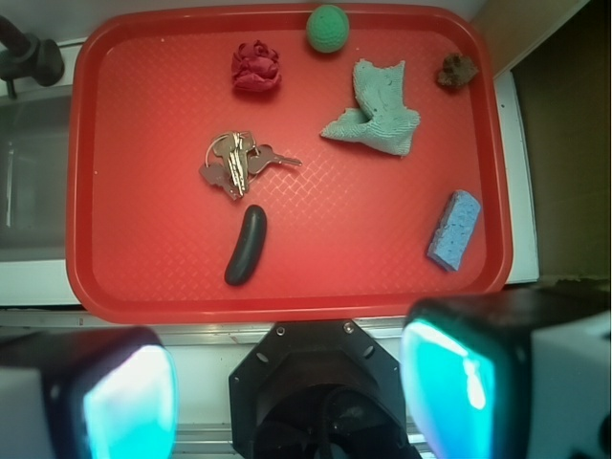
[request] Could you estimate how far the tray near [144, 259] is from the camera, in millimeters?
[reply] ~281 millimeters
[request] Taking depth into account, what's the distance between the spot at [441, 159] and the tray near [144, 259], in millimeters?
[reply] ~294 millimeters
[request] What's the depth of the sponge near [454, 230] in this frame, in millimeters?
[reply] ~276 millimeters
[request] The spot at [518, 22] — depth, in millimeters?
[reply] ~261 millimeters
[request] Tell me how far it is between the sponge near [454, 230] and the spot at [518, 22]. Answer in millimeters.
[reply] ~203 millimeters
